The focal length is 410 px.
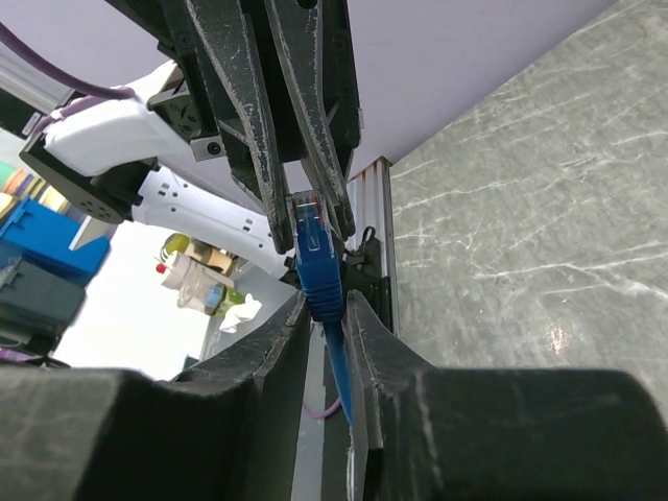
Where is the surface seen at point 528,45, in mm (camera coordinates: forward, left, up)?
(613, -282, 306)

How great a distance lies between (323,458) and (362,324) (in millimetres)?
486

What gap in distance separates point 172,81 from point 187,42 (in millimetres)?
168

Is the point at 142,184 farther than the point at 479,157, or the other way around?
the point at 479,157

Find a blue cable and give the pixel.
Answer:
[337,371]

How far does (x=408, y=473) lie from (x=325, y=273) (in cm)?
9.7

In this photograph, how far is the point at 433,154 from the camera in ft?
2.203

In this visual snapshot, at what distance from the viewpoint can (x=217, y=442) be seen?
0.171ft

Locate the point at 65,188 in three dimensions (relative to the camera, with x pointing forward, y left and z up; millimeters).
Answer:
(427, 291, 63)

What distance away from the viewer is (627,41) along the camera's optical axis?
1.601 feet

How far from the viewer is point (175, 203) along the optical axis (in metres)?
0.468

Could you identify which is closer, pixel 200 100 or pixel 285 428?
pixel 285 428

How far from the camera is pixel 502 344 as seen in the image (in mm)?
420

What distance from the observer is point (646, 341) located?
0.327 m

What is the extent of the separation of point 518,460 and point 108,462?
0.030 metres

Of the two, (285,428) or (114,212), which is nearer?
(285,428)

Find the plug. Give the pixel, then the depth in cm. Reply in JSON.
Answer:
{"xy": [312, 248], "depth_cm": 12.4}

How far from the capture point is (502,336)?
424 mm

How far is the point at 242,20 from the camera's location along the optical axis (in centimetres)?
13.2
